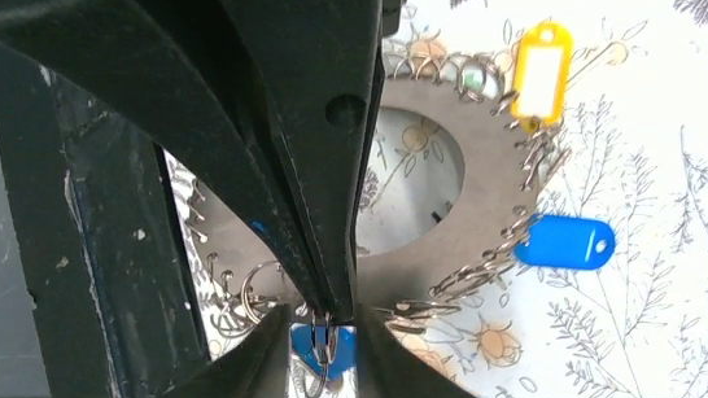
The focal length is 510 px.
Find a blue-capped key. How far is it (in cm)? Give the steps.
Location: (563, 240)
Opposite edges: (563, 268), (567, 216)
Size in pixels = sqrt((567 - 563)^2 + (268 - 216)^2) = 52 px
True size: about 2.2 cm
Depth = focal length * true size / size in pixels = 510 * 2.2 / 52 = 21.6 cm
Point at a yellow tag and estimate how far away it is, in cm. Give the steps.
Location: (546, 48)
Opposite edges: (514, 72), (567, 80)
Size in pixels = sqrt((567 - 514)^2 + (80 - 72)^2) = 54 px
True size: about 2.3 cm
Depth = focal length * true size / size in pixels = 510 * 2.3 / 54 = 21.7 cm
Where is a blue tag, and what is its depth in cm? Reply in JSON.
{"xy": [301, 336], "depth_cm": 16.2}
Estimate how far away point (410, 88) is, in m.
0.23
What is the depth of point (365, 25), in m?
0.08
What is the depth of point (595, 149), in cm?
21.9
